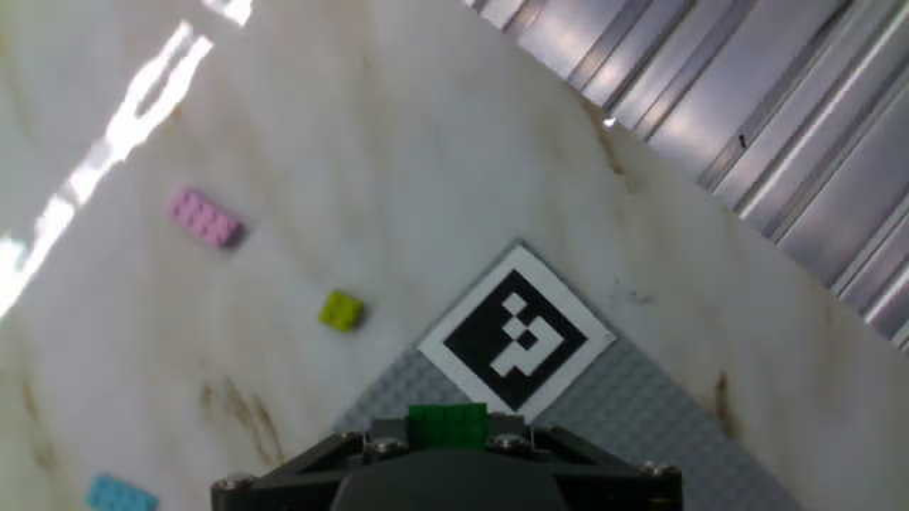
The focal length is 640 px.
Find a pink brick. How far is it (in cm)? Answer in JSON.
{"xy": [193, 212], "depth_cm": 30.2}
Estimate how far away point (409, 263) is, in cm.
31.1
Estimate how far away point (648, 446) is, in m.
0.311
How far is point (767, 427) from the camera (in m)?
0.311
